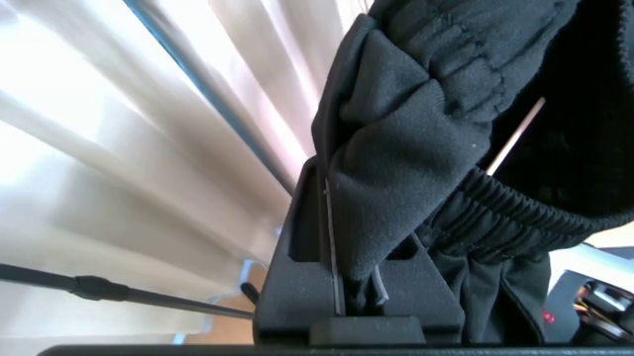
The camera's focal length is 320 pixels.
The distance between the lens and the spot at pixel <598, 319> is 80 centimeters.
In this image, the depth of the spot at pixel <611, 298> is roughly 81 centimeters.
In this image, the depth of the spot at pixel <569, 296> is roughly 81 centimeters.
The spot at pixel <598, 319> lies at a distance from the spot at pixel <611, 298> of about 7 centimeters.
